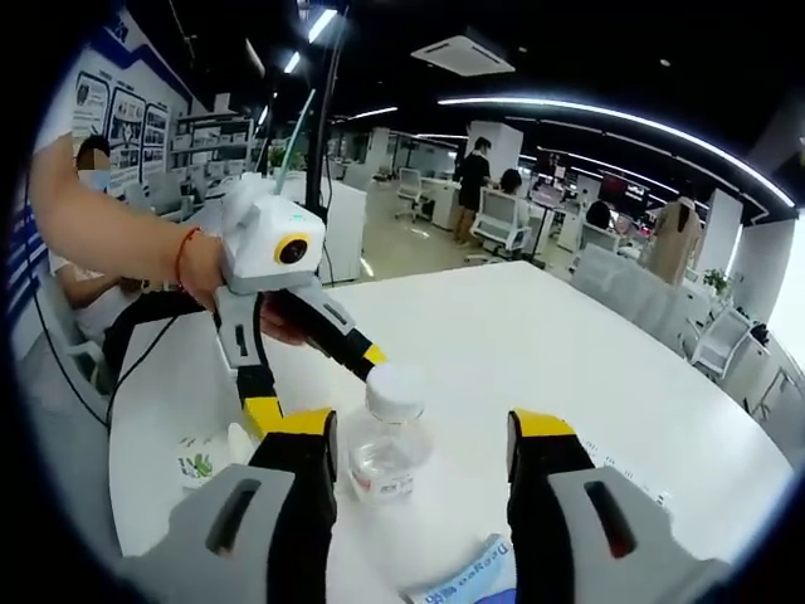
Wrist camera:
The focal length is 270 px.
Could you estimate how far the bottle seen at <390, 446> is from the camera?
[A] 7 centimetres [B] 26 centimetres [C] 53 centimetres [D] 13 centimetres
D
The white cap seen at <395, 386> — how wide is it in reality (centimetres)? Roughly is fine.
3 centimetres
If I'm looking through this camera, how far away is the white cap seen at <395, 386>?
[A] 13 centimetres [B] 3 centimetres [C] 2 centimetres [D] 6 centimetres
A
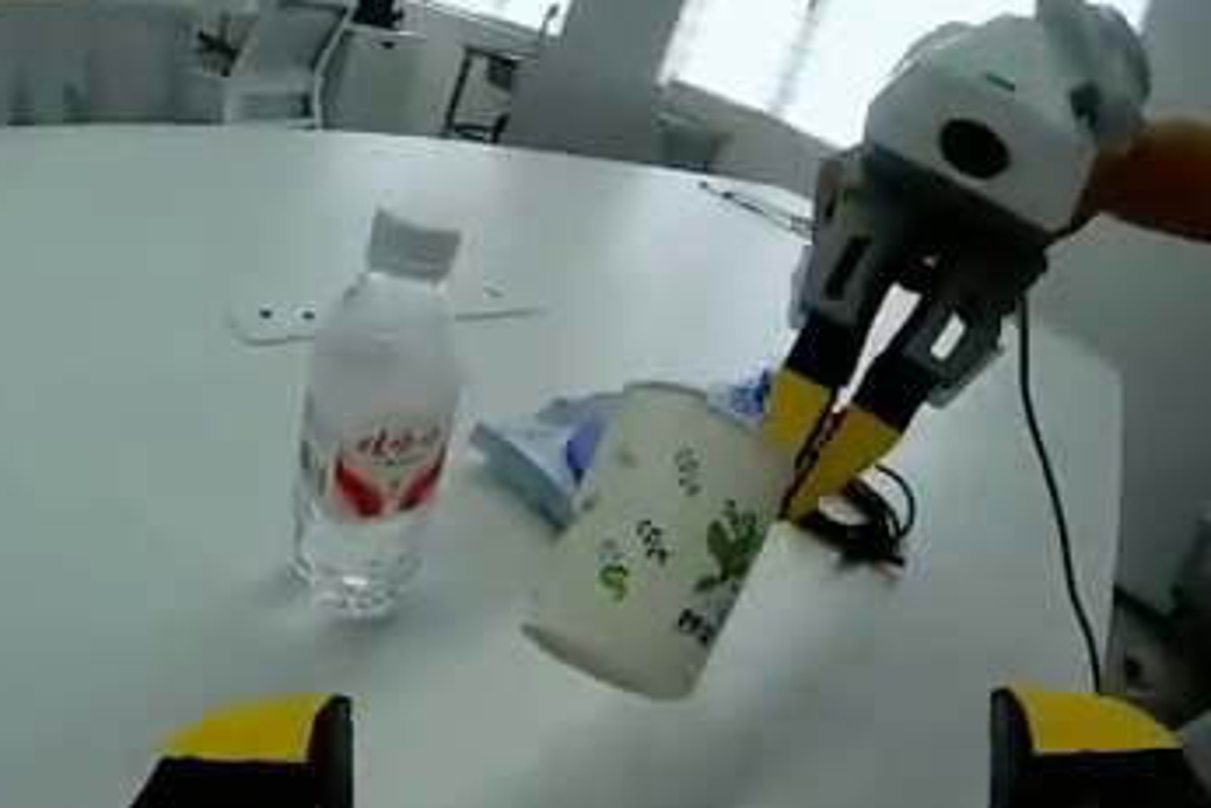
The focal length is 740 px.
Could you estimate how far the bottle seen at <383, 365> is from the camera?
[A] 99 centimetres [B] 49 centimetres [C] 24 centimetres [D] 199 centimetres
C
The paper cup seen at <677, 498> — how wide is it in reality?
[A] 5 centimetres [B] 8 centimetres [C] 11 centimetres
A
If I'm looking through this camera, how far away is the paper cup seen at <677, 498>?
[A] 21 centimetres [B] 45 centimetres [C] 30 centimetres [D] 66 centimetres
A
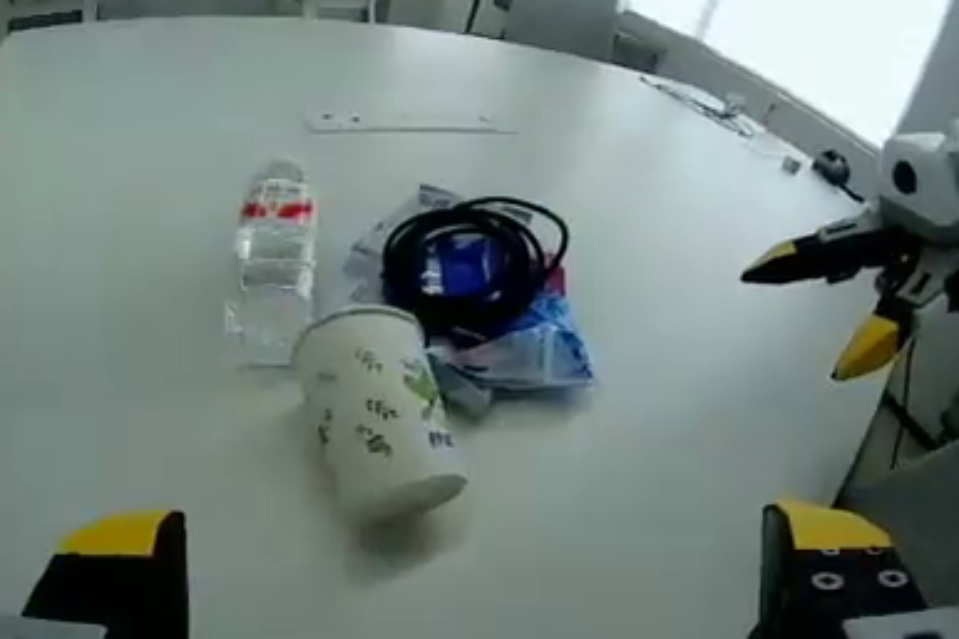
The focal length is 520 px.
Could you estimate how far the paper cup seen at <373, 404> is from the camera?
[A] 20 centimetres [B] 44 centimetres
A
